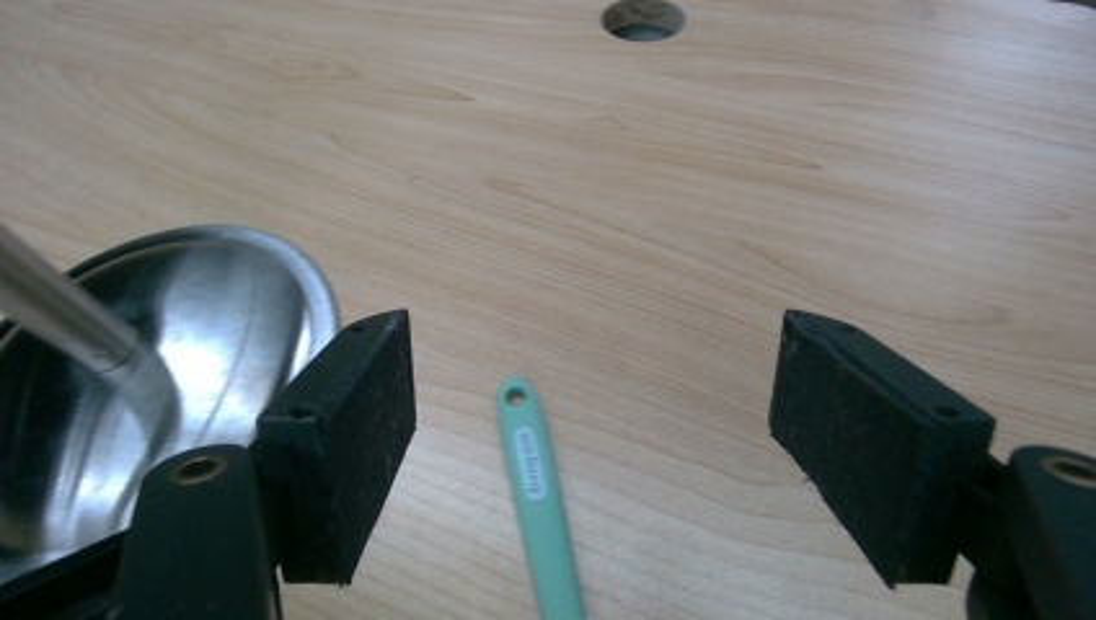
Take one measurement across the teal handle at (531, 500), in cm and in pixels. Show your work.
Physical size ~ 1.4 cm
Edge pixels: (515, 504), (560, 495)
Apparent size = sqrt((560 - 515)**2 + (504 - 495)**2) = 46 px
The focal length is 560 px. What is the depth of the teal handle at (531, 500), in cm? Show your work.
Depth = focal length * physical size / apparent size = 560 * 1.4 / 46 = 17.0 cm
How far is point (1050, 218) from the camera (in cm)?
23.3
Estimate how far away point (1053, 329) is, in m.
0.20
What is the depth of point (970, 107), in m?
0.28
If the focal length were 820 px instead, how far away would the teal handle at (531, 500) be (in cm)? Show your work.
Depth = focal length * physical size / apparent size = 820 * 1.4 / 46 = 25.0 cm
